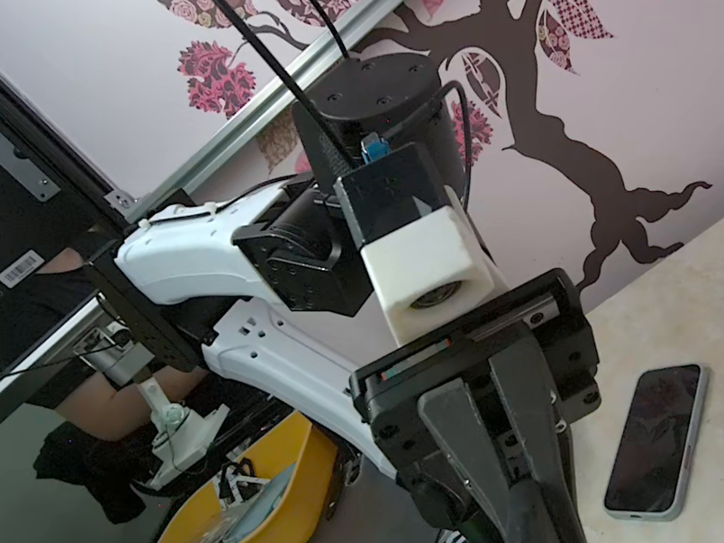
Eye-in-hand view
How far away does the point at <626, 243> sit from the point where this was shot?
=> 735 mm
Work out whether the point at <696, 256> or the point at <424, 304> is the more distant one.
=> the point at <696, 256>
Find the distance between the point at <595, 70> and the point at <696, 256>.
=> 248 mm
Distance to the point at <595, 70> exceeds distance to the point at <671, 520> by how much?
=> 245 mm
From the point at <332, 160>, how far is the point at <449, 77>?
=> 458 mm
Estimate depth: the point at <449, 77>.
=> 694 mm
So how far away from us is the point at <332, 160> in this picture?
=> 287 mm
